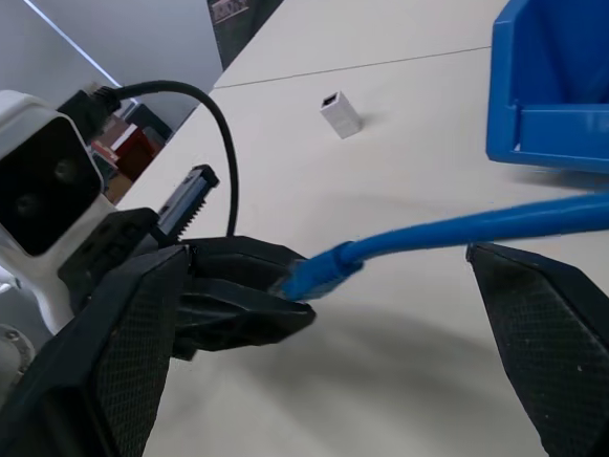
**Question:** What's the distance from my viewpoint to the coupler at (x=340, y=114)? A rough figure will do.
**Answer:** 334 millimetres

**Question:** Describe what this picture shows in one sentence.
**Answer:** A black robot gripper holds the end of a blue cable above a white table, with a small white block and a blue bin on the table.

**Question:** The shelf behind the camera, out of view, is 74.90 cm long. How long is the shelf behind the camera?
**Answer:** 74.90 cm

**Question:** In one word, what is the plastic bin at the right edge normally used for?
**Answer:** Storage

